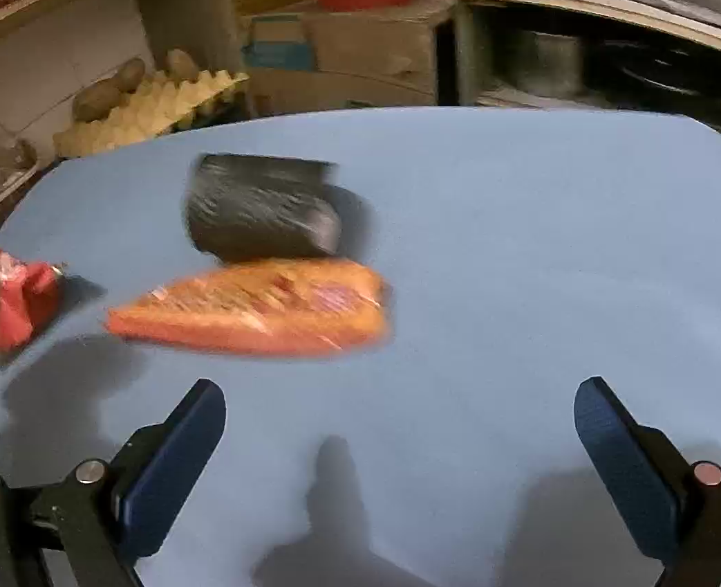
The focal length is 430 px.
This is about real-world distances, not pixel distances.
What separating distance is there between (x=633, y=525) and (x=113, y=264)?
0.990 ft

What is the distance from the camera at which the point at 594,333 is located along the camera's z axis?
0.560ft

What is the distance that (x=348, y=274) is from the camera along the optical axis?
19.8cm

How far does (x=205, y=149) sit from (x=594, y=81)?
0.635m

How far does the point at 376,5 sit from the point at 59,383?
63.5cm

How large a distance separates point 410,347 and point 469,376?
29 millimetres

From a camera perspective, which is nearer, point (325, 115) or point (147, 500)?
point (147, 500)

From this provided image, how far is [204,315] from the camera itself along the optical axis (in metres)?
0.192

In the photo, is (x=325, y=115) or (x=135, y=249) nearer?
(x=135, y=249)

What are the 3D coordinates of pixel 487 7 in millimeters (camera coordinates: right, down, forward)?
(199, -460, 557)

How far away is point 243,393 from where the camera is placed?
0.591 ft

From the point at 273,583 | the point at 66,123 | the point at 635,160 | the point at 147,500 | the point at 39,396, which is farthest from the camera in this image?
the point at 66,123

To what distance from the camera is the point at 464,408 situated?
16.0 cm

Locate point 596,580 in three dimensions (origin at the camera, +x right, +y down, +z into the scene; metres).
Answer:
(0.078, 0.101, 0.105)

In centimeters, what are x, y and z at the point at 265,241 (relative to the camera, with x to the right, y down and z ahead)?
(-4.6, -2.4, 20.2)

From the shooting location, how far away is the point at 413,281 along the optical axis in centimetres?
20.8

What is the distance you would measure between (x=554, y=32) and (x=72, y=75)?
869 mm

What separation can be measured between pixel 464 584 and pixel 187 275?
209mm

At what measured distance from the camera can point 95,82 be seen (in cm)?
63.2

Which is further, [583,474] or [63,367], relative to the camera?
[63,367]

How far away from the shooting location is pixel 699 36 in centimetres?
34.2

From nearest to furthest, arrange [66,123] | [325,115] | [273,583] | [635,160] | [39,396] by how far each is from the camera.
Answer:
[273,583] < [39,396] < [635,160] < [325,115] < [66,123]

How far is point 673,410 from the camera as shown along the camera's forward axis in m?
0.138
